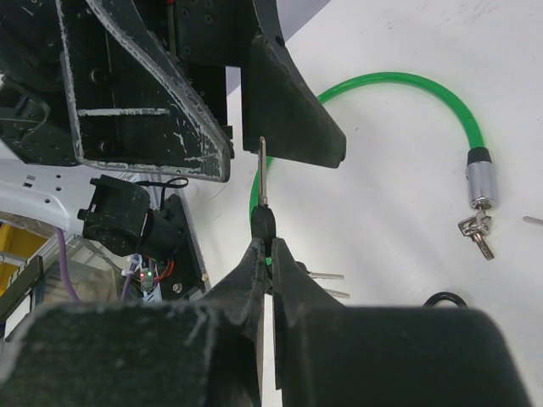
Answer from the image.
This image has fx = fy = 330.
The camera sees the point at [195, 22] at a depth of 17.2 cm.
The distance between the lens and the point at [377, 104] is 41.5 cm.
The camera depth at the point at [394, 222] is 33.3 cm.
The point at [377, 104] and the point at [195, 22] are 30.0 cm apart.
Of the point at [328, 46] and the point at [429, 285], the one sitting further away is the point at [328, 46].
The point at [485, 200] has a depth from the camera of 27.6 cm.
In camera coordinates, the point at [508, 69] has a depth of 33.9 cm.
